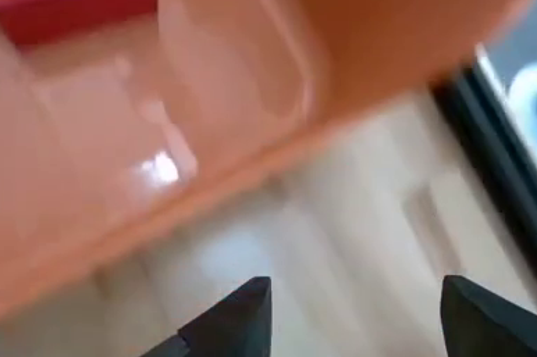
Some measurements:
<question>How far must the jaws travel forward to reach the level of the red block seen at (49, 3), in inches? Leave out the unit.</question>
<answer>3.4</answer>
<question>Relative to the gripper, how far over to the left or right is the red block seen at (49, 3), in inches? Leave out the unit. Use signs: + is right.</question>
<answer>-4.2</answer>
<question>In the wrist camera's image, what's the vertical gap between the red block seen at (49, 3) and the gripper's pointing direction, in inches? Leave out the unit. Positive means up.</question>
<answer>2.9</answer>
